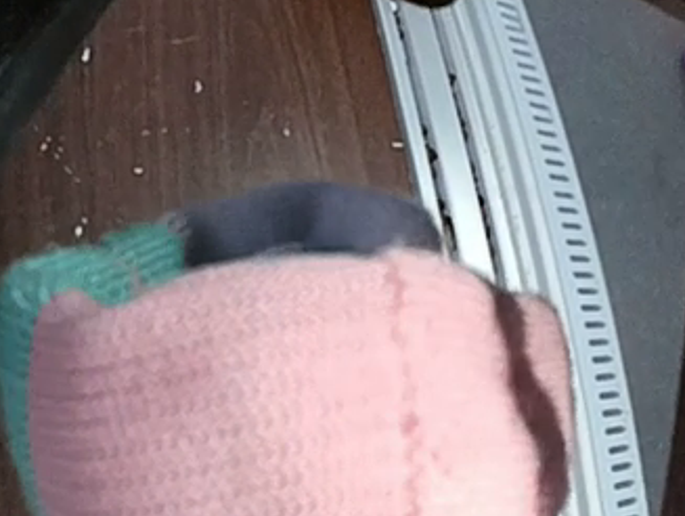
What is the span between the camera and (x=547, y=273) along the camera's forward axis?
422 millimetres

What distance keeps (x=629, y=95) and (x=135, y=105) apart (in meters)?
0.378

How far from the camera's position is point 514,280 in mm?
411

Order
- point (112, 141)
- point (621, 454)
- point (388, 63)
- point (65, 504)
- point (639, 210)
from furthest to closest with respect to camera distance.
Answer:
1. point (639, 210)
2. point (388, 63)
3. point (621, 454)
4. point (112, 141)
5. point (65, 504)

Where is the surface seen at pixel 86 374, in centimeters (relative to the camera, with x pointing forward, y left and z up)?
(5.2, 2.0, -0.9)

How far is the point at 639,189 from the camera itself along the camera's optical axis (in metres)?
0.486

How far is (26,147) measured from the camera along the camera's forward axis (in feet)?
1.070

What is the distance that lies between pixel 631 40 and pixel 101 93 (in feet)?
1.429

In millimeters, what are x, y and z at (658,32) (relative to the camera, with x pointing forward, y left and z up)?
(581, -287, 208)

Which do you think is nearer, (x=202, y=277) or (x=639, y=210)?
(x=202, y=277)

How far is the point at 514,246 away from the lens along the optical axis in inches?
16.51

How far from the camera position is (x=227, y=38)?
1.298 ft

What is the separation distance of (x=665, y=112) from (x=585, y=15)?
102 millimetres

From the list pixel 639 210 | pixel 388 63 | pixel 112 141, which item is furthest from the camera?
pixel 639 210

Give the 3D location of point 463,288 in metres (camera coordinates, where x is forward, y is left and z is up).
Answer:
(0.064, -0.011, -0.003)

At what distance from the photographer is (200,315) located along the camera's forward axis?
5.2 cm

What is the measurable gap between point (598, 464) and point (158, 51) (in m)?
0.347

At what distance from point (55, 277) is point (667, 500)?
76 millimetres

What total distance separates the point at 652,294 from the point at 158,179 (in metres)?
0.330

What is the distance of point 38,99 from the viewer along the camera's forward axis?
0.085 metres

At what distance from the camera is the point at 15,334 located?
5.9 centimetres

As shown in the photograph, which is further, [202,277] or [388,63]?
[388,63]
